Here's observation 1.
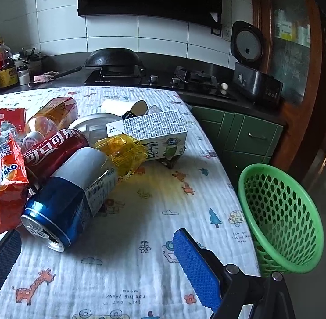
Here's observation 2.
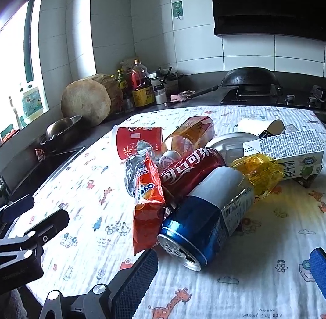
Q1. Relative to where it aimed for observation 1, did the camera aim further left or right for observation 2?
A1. left

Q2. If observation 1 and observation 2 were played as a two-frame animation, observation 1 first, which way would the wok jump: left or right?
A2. right

